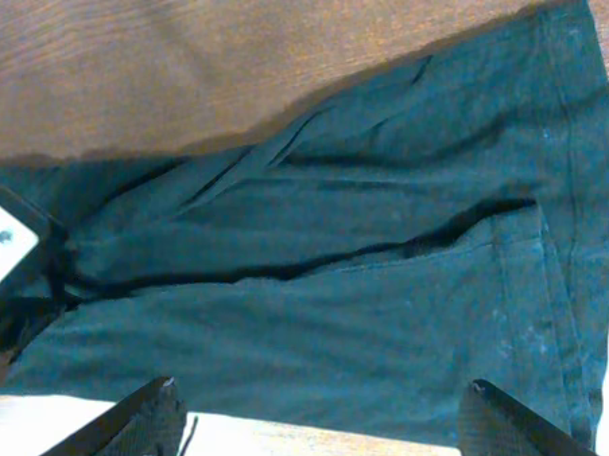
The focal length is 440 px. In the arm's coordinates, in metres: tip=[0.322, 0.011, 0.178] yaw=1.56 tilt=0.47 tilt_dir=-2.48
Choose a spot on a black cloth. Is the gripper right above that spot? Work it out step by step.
Black cloth: at (355, 264)
Where the gripper would land: (411, 278)
Offset right in the image ≈ -0.035 m
Offset up in the image ≈ 0.008 m
Image right, in the arm's axes = (cos(yaw), sin(yaw)) = (cos(1.56), sin(1.56)) = (0.011, 1.000)
Image up, in the arm's axes = (-sin(yaw), cos(yaw)) = (-1.000, 0.011)
Move = offset right · image right + offset up · image up = -0.035 · (0.011, 1.000) + 0.008 · (-1.000, 0.011) = (-0.008, -0.035) m
Target = tip + move = (0.322, 0.011) + (-0.008, -0.035) = (0.314, -0.024) m
Distance to move = √((-0.008)² + (-0.035)²) = 0.036 m
Lined up (within 0.02 m)? 0.036 ≥ 0.02, so no
